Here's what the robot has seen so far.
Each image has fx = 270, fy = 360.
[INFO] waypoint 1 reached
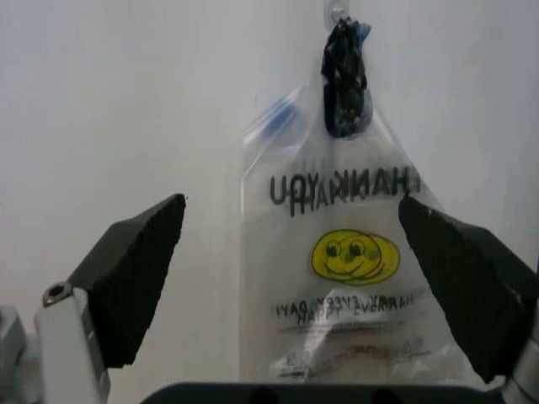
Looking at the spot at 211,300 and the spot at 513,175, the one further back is the spot at 513,175.
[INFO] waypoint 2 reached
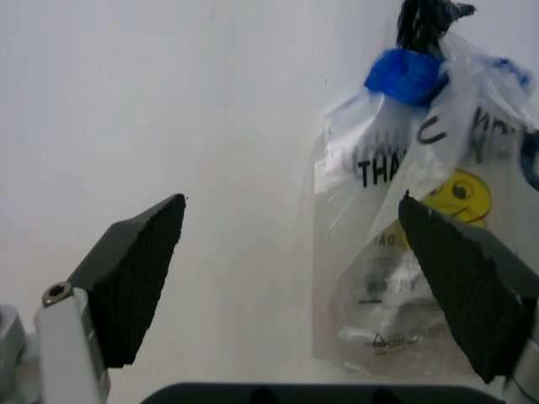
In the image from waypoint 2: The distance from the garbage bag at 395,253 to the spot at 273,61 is 11.4in.
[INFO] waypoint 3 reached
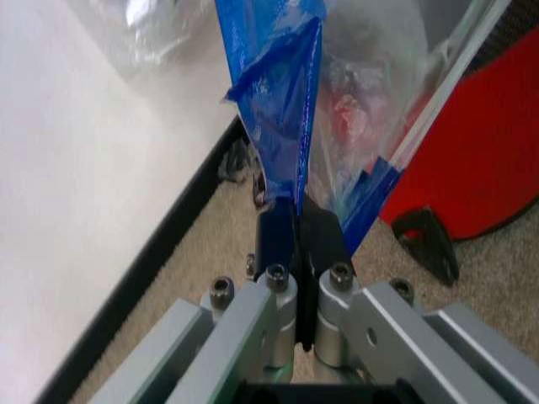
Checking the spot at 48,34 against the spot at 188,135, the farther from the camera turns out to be the spot at 188,135.
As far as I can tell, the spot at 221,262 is 17.4in from the camera.
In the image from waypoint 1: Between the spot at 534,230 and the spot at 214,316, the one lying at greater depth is the spot at 534,230.
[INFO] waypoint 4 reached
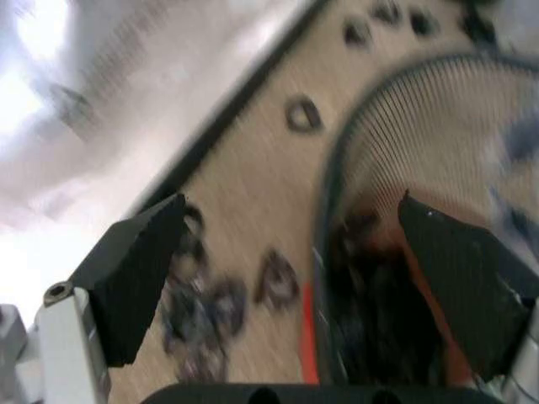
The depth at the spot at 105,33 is 6.7in.
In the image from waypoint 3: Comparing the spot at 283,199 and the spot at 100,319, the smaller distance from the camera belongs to the spot at 283,199.
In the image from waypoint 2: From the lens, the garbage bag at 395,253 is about 16.7in away.
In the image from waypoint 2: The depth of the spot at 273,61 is 15.7in.
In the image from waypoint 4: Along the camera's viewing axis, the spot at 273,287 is 15.7in out.
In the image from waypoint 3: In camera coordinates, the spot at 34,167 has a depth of 14.2in.
